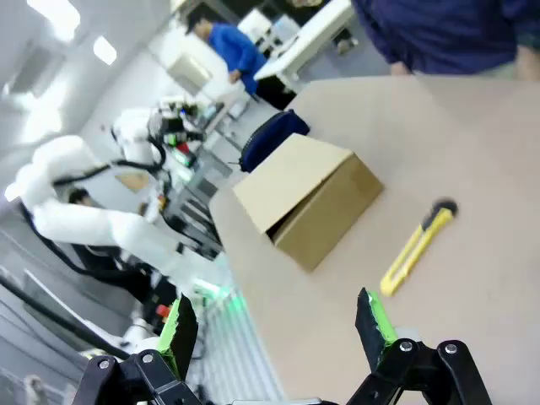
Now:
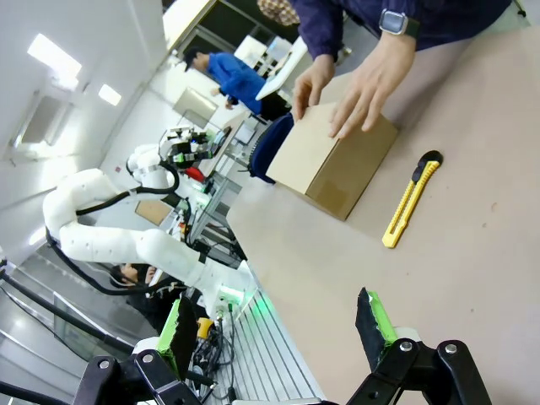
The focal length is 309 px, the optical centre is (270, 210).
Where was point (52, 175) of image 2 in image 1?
[35, 128]
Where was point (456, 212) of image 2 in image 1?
[463, 275]
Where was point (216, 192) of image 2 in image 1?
[200, 169]
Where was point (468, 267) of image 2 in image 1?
[466, 338]
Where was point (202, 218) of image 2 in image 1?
[182, 194]
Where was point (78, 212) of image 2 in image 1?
[54, 183]
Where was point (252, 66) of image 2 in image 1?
[254, 41]
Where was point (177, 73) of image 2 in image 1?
[177, 37]
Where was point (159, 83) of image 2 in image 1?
[156, 44]
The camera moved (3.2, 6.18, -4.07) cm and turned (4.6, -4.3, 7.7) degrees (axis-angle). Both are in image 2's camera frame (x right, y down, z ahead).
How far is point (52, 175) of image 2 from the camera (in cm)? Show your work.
In image 1: (35, 128)
Lens distortion: too large to triangulate
Depth by eye ≈ 333.1 cm
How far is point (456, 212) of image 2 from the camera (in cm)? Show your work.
In image 1: (463, 275)
Lens distortion: too large to triangulate
Depth by eye ≈ 30.8 cm
